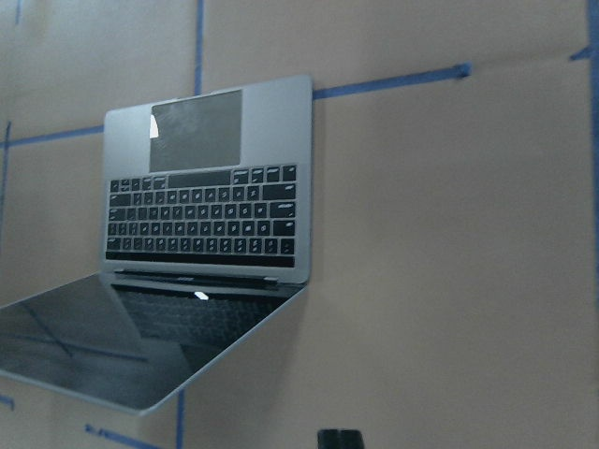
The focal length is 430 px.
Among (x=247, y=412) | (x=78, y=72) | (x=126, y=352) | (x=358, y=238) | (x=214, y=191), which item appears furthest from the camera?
(x=78, y=72)

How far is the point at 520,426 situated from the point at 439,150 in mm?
229

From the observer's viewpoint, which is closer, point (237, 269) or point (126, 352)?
point (126, 352)

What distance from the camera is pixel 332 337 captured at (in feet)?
1.337

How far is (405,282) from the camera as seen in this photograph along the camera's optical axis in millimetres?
380

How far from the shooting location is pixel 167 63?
0.545m

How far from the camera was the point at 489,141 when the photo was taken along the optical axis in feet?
1.176

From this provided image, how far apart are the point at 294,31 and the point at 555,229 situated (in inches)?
12.48

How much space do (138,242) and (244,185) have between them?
6.55 inches

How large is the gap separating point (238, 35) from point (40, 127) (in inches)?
14.67

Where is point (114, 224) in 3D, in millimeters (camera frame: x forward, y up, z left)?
(550, -1, 236)

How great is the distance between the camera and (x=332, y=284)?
41.3 centimetres

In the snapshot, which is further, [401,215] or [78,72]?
[78,72]

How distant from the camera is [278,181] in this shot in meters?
0.441

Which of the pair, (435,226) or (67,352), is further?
(435,226)

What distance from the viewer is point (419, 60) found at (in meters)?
0.392

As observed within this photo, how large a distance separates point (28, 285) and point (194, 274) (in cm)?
32.7

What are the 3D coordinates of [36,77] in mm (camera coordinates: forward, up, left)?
(678, 230, 416)

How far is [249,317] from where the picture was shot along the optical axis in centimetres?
36.0

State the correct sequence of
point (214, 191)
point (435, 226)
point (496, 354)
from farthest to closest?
1. point (214, 191)
2. point (435, 226)
3. point (496, 354)

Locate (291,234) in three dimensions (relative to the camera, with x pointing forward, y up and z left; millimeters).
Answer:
(428, -11, 9)

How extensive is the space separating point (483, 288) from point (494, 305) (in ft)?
0.050

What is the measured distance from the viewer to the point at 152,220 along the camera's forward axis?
1.711 feet
